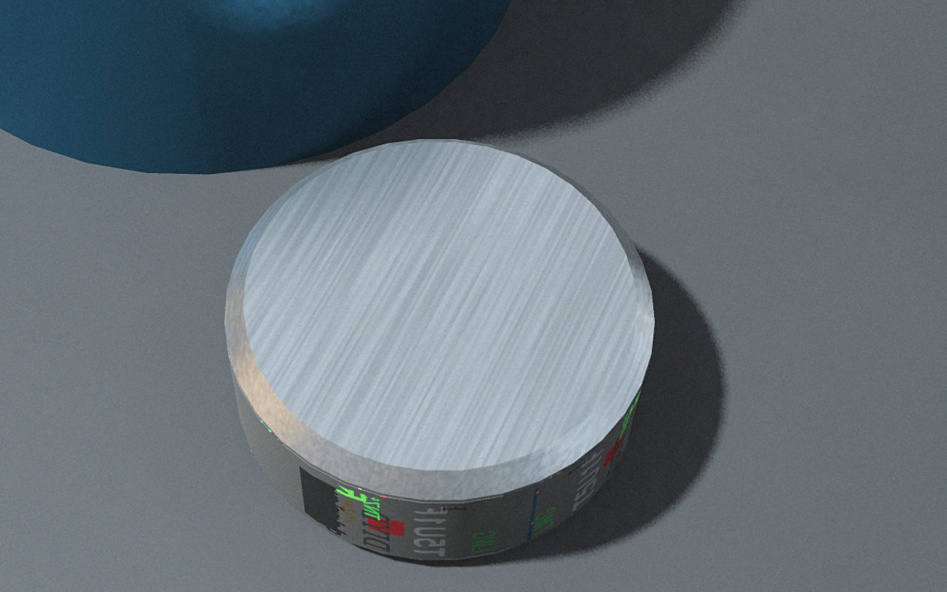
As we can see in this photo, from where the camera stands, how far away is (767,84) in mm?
382

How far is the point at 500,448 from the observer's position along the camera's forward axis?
284 mm

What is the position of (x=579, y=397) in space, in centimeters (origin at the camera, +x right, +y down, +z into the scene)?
(2.0, 1.9, 29.1)

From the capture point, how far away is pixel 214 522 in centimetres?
31.2

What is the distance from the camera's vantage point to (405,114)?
1.218 ft

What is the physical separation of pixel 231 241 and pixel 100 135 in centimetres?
3.8

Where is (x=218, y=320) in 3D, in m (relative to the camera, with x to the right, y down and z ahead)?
(-0.056, 0.005, 0.338)

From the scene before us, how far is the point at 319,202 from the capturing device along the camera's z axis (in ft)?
1.03

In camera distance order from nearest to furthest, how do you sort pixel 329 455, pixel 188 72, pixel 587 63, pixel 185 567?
1. pixel 329 455
2. pixel 185 567
3. pixel 188 72
4. pixel 587 63

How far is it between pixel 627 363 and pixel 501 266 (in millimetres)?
32

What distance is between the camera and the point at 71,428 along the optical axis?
322 millimetres

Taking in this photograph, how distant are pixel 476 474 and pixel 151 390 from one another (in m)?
0.08

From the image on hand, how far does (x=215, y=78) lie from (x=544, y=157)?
8.1 cm

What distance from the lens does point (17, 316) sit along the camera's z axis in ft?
1.10

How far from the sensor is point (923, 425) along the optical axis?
0.33m

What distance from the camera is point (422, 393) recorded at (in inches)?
11.41

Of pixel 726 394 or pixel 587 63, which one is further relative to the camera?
pixel 587 63

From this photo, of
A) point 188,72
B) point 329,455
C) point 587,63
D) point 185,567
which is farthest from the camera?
point 587,63

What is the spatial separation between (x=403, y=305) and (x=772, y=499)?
88 mm

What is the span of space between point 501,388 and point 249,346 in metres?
0.05

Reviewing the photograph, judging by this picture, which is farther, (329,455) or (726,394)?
(726,394)

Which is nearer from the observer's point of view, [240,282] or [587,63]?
[240,282]

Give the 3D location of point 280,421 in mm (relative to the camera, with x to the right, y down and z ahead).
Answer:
(-36, 23, 288)
